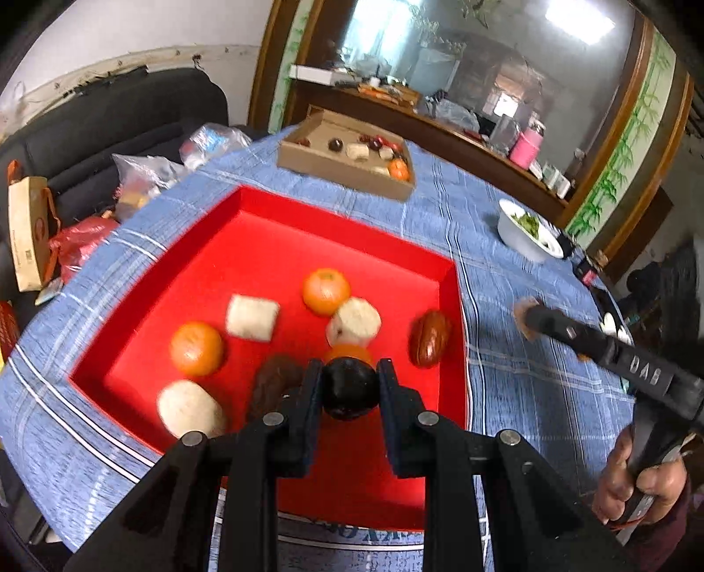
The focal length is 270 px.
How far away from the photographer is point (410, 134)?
80.0 centimetres

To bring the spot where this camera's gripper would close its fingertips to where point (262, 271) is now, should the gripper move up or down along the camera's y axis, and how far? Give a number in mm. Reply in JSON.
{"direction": "up", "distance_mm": 56}

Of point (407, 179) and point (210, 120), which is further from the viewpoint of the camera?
point (210, 120)

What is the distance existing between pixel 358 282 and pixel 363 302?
0.049m

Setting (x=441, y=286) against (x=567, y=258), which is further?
(x=567, y=258)

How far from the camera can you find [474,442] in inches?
2.50

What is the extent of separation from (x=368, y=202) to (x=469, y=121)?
92.0 centimetres

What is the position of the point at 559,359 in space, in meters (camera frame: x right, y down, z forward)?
(0.262, 0.080, 0.260)

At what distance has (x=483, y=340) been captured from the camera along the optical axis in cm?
24.3

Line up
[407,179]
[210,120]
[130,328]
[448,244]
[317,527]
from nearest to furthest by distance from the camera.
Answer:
1. [317,527]
2. [130,328]
3. [448,244]
4. [407,179]
5. [210,120]

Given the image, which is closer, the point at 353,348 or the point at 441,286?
the point at 353,348

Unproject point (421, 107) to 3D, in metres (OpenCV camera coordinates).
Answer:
(0.267, -0.712, 0.814)

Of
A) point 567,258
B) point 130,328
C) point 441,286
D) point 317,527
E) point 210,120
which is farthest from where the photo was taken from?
point 210,120

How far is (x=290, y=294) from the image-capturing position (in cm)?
21.4

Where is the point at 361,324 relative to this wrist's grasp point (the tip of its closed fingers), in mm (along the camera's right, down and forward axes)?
(7, -16, 55)

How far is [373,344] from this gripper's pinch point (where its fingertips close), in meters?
0.076

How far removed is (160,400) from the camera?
0.105 metres

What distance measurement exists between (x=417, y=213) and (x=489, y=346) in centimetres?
21.2

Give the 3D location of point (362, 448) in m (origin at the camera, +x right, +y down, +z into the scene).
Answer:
(0.007, 0.095, 0.150)

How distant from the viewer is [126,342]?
139 millimetres

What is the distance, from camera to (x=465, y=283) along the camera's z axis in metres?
0.298

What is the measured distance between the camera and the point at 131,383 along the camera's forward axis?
12.6 centimetres

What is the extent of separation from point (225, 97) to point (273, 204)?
1.164 m

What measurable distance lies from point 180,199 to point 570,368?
0.514 meters

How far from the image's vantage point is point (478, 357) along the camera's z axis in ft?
0.745

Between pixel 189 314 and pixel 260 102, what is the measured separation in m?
1.373

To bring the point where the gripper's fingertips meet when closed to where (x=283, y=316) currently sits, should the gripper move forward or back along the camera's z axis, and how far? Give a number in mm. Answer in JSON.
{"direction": "forward", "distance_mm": 68}
